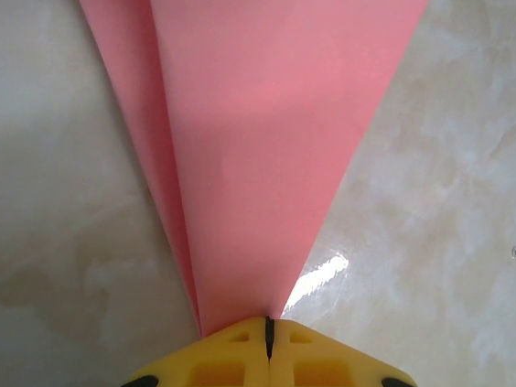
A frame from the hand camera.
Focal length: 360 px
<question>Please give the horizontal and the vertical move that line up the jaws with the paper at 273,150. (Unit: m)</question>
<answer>Right 0.001 meters and up 0.045 meters</answer>
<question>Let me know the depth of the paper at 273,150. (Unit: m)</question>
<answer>Around 0.092 meters</answer>
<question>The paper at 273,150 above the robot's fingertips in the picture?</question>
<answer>Yes</answer>
